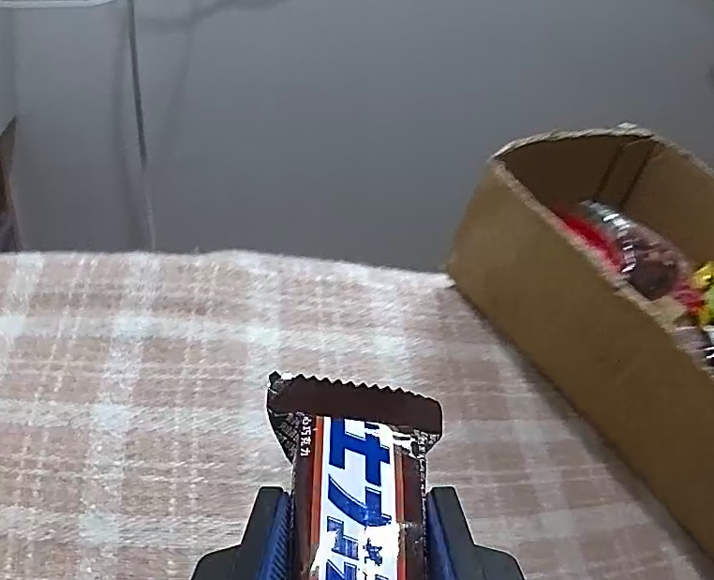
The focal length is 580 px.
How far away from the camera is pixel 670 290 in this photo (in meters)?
0.241

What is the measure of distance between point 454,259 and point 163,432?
13.7 cm

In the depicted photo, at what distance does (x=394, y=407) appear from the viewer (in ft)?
0.399

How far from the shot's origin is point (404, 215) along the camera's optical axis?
27.32 inches

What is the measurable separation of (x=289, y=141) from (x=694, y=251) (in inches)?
17.28

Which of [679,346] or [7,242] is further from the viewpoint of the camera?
[7,242]

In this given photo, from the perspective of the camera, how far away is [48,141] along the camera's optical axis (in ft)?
1.855

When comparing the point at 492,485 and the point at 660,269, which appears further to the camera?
the point at 660,269

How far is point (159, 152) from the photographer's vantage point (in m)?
0.598

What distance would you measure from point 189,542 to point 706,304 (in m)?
0.255

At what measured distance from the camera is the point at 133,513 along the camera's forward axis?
0.145 m

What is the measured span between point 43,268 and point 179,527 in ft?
0.395

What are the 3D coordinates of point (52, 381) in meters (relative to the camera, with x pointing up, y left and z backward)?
(-0.028, 0.100, -0.170)

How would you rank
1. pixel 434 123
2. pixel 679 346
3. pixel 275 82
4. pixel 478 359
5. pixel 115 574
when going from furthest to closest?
pixel 434 123
pixel 275 82
pixel 478 359
pixel 679 346
pixel 115 574

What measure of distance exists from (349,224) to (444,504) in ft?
1.972

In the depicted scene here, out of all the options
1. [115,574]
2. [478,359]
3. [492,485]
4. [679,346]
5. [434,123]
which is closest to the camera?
[115,574]

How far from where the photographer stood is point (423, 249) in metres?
0.734

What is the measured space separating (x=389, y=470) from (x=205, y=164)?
1.850 feet

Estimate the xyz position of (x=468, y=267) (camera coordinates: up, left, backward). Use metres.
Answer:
(0.010, -0.046, -0.233)

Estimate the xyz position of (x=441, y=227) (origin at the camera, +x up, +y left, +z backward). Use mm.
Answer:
(79, -105, -712)

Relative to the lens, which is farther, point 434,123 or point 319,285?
point 434,123

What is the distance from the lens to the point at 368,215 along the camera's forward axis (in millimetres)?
688

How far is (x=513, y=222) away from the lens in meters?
0.202
